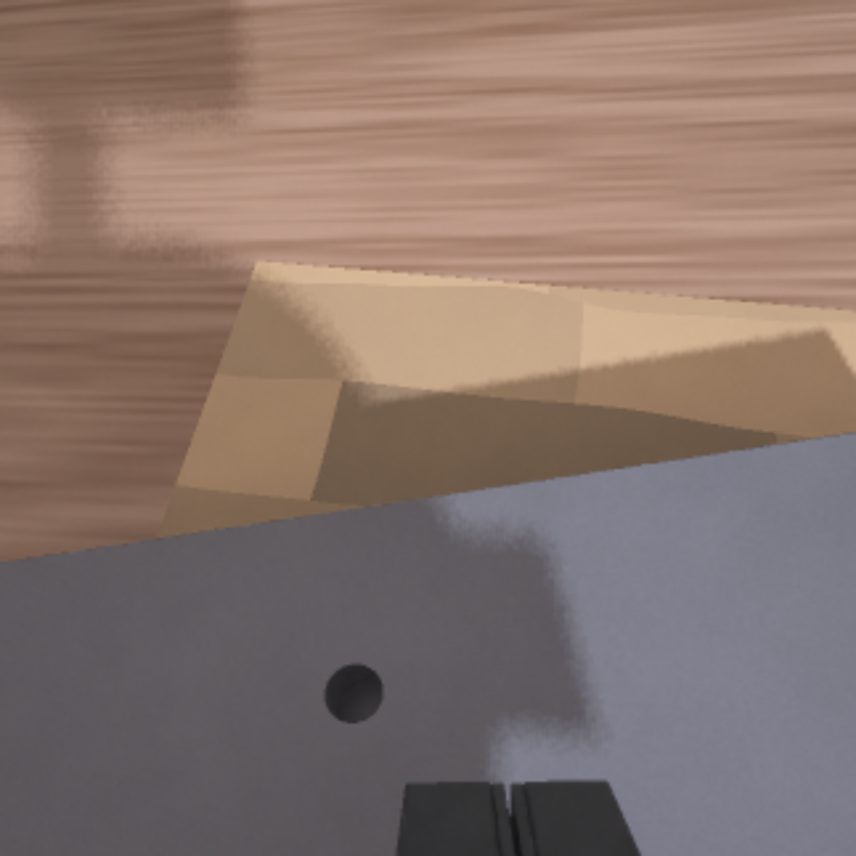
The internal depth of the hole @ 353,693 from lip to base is 0.011 m.
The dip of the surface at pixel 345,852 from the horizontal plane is 0°.
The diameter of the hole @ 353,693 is 0.010 m.
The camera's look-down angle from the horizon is 58°.
